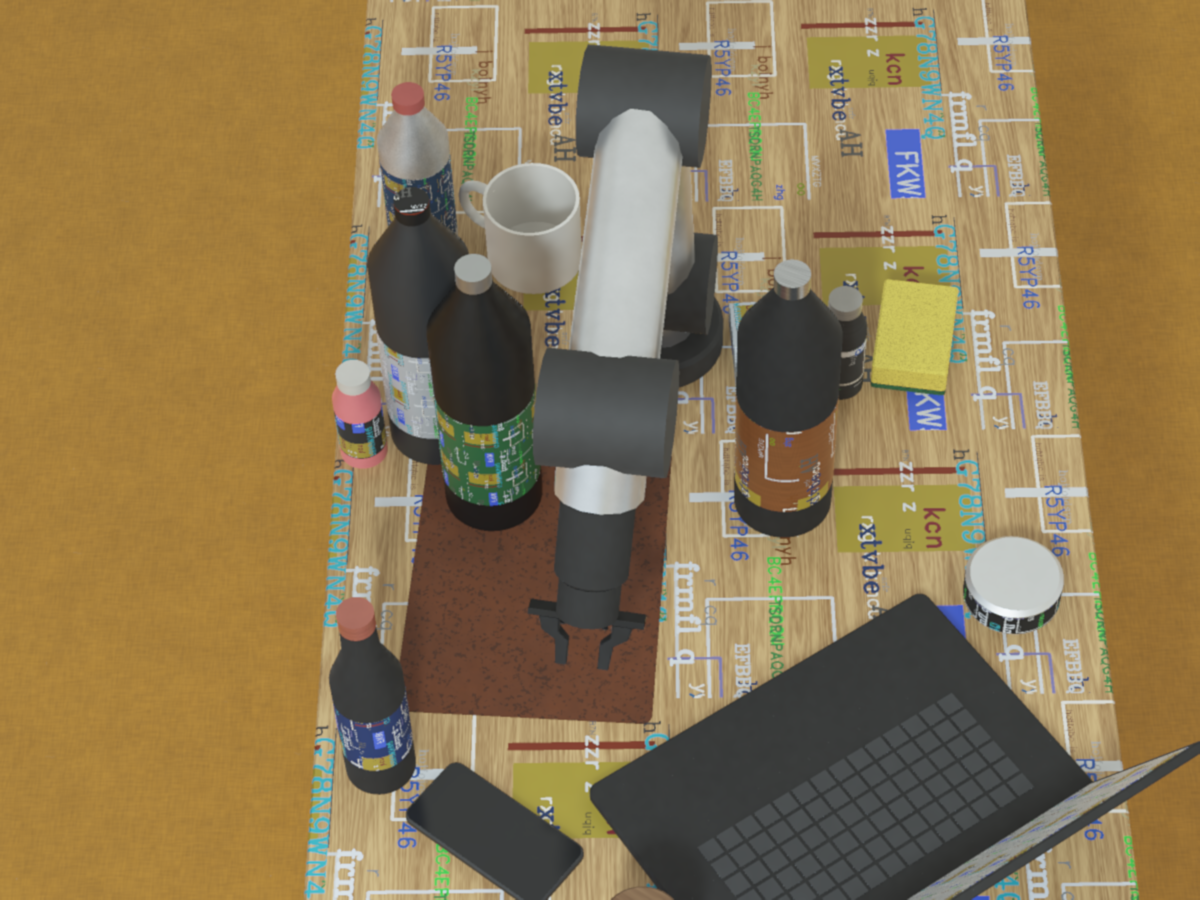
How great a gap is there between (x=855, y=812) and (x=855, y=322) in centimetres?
45.9

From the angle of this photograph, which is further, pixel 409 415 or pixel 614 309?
pixel 409 415

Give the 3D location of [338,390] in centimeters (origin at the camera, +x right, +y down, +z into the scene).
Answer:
(-23.2, -5.3, 251.5)

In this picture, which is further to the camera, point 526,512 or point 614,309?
point 526,512

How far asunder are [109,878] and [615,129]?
48.05 inches

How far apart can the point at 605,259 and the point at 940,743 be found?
0.513 metres

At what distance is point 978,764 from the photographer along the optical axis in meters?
2.364

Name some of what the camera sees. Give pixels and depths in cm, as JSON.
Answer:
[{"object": "bottle", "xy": [404, 314], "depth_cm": 241.1}, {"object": "phone", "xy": [494, 834], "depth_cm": 234.2}]

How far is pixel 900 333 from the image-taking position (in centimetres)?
261.7

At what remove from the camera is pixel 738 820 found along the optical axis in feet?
7.675

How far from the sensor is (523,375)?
7.826ft

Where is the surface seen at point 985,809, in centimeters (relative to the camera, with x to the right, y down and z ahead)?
(31.8, 29.7, 233.9)

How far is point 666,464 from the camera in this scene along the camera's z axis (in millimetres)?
2173

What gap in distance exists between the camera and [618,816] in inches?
92.31

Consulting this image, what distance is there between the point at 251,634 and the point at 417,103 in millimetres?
903

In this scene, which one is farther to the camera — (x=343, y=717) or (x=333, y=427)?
(x=333, y=427)

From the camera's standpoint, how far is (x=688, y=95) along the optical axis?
89.44 inches

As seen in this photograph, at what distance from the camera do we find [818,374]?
234.5cm
